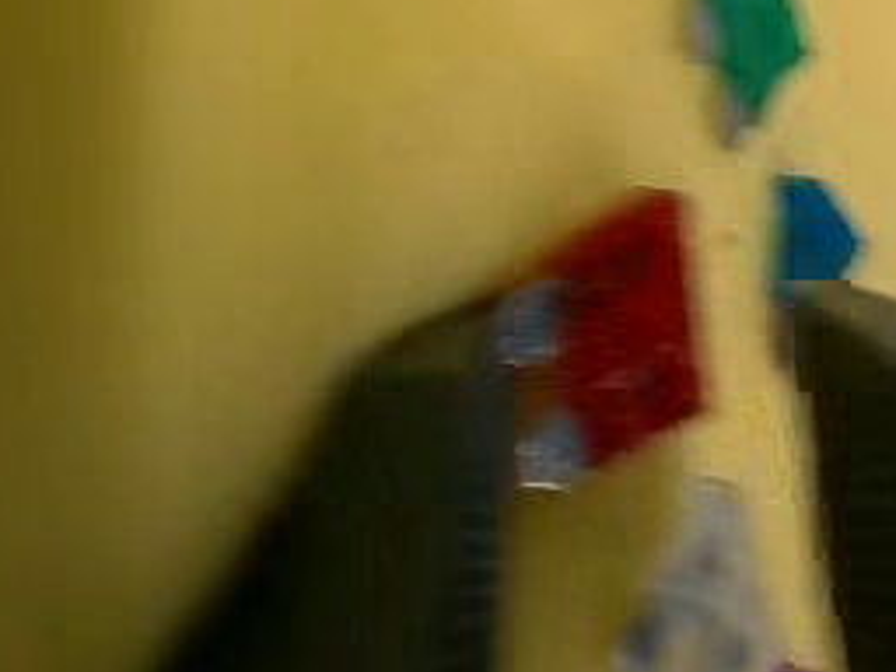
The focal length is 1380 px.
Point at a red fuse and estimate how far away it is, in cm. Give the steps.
Position in the image: (603, 320)
Opposite edges: (586, 231), (612, 461)
Size in the image = √((612 - 586)² + (461 - 231)²) = 231 px
Physical size ≈ 1.6 cm
Distance from the camera = focal length · physical size / size in the image = 1380 · 1.6 / 231 = 9.6 cm
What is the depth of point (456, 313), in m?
0.089
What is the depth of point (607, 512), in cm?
10.5
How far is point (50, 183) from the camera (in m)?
0.061
